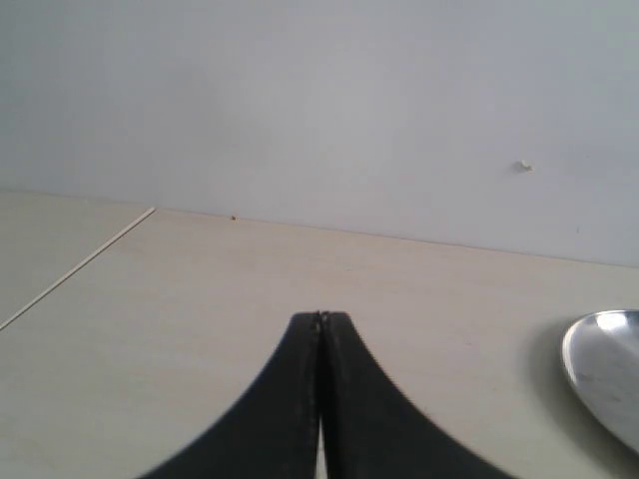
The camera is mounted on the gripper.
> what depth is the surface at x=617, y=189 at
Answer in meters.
Somewhere near 0.622 m.
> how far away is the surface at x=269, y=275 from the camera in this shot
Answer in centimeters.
Around 58.9 cm.
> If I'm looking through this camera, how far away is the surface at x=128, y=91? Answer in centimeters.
Close to 64.6 cm.
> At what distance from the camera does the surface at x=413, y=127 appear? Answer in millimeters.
Approximately 617 mm.
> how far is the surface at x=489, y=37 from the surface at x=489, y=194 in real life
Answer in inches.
Estimated: 7.8 in.
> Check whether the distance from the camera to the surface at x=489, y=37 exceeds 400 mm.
yes
